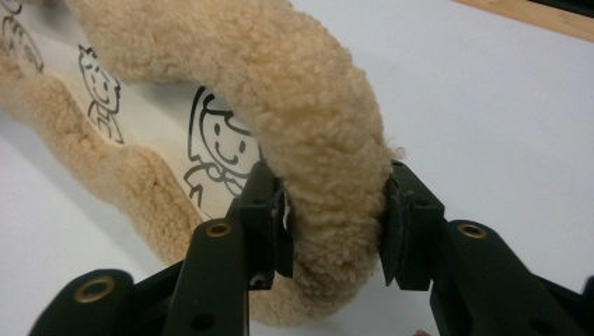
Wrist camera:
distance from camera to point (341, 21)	29.1 cm
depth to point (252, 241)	7.5 cm
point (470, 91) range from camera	24.0 cm
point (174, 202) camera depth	13.7 cm
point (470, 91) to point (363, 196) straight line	21.1 cm
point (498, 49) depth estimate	27.1 cm
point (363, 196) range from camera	8.1 cm
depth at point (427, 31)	28.4 cm
